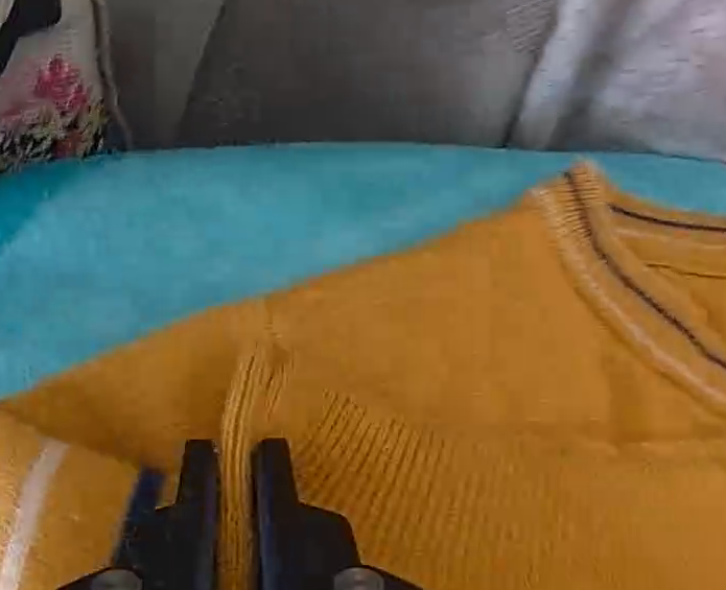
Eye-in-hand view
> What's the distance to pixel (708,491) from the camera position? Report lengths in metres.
approx. 0.144 m
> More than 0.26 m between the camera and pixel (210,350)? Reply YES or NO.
NO
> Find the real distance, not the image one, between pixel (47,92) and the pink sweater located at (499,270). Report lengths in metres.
I can't answer that: there isn't a pink sweater in the photo.
